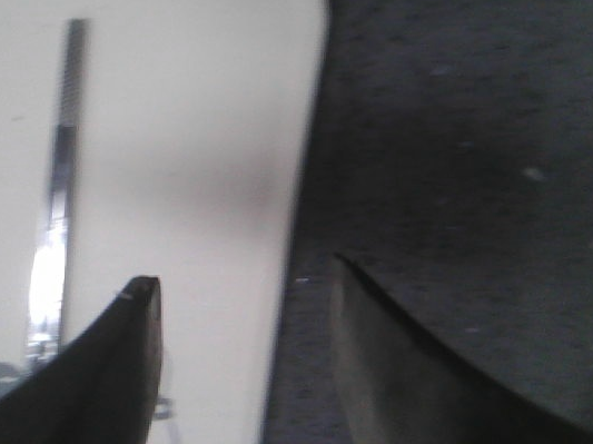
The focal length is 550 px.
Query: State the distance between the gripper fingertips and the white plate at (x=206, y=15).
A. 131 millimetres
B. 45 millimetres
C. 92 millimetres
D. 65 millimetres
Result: A
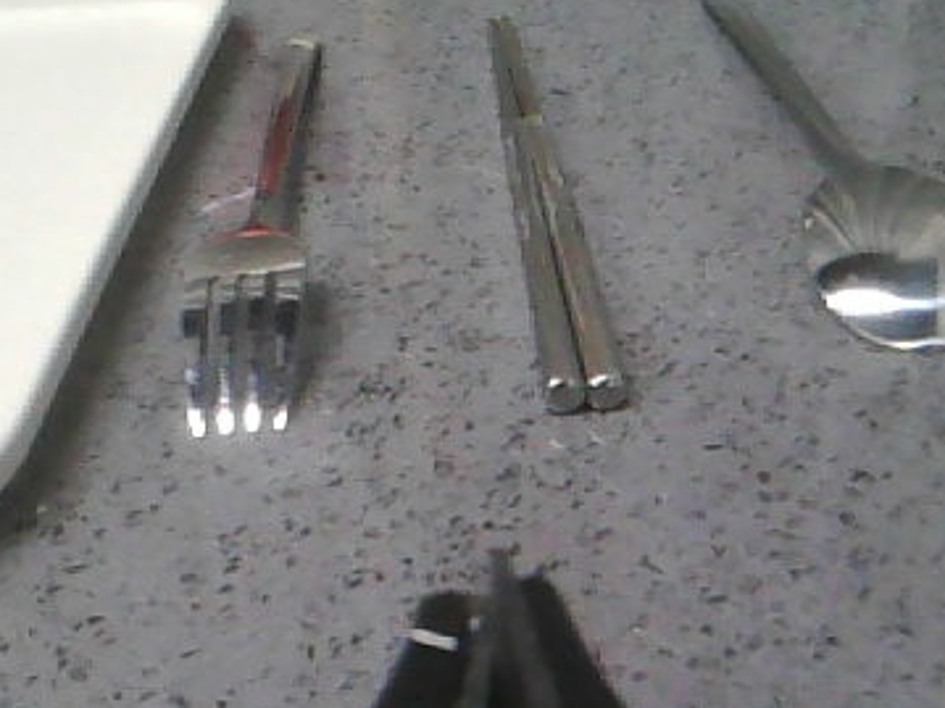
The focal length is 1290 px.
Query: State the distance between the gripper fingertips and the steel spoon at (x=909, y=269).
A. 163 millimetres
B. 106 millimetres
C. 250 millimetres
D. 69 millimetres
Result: A
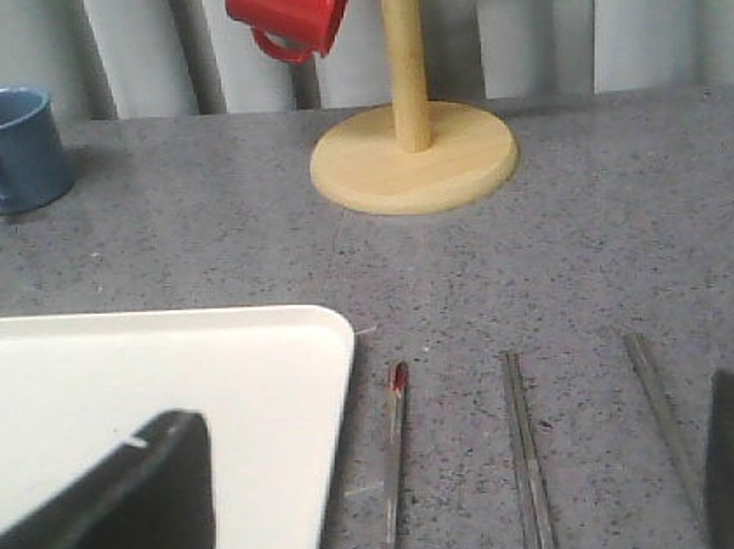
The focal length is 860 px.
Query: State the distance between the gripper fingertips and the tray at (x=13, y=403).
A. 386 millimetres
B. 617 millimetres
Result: A
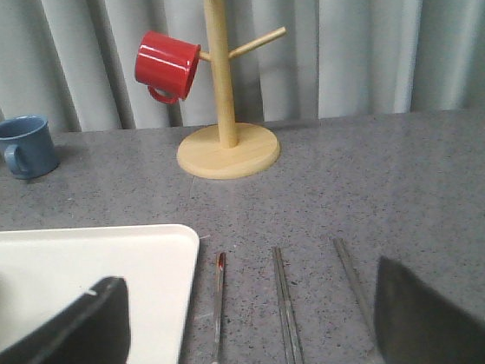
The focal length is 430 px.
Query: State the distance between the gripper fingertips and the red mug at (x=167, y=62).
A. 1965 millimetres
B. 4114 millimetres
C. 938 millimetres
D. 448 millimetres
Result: D
